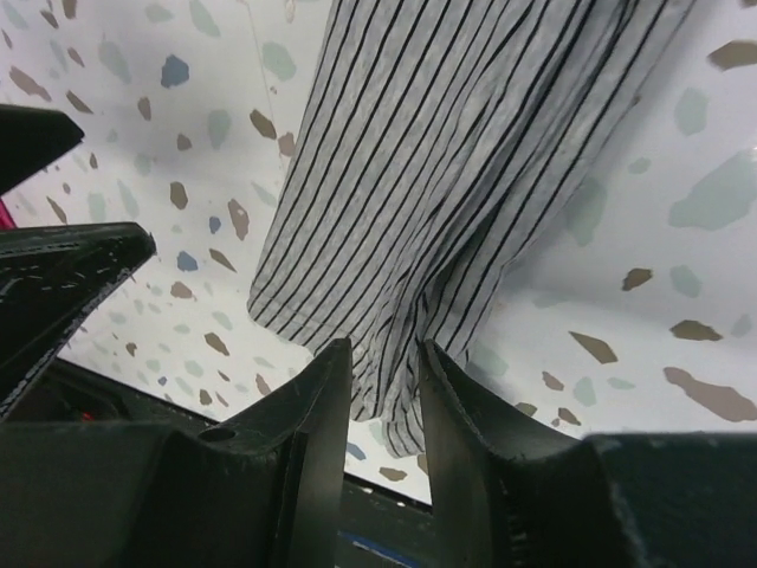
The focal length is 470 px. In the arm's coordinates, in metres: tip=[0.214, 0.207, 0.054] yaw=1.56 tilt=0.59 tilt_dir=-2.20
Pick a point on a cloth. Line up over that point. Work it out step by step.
Cloth: pixel (461, 115)
Where the gripper would land: (427, 298)
Gap right in the picture: about 0.006 m
Gap up in the picture: about 0.065 m
Picture right, in the arm's axes = (cos(yaw), sin(yaw)) = (cos(1.56), sin(1.56)) = (0.011, 1.000)
Picture up, in the arm's axes = (-sin(yaw), cos(yaw)) = (-1.000, 0.011)
Move = gap right * picture right + gap up * picture up = 0.006 * (0.011, 1.000) + 0.065 * (-1.000, 0.011) = (-0.065, 0.007) m
New position = tip + move = (0.214, 0.207) + (-0.065, 0.007) = (0.149, 0.214) m
Distance to move = sqrt((-0.065)^2 + 0.007^2) = 0.065 m
Lined up before the move (within 0.02 m)? 0.065 >= 0.02, so no
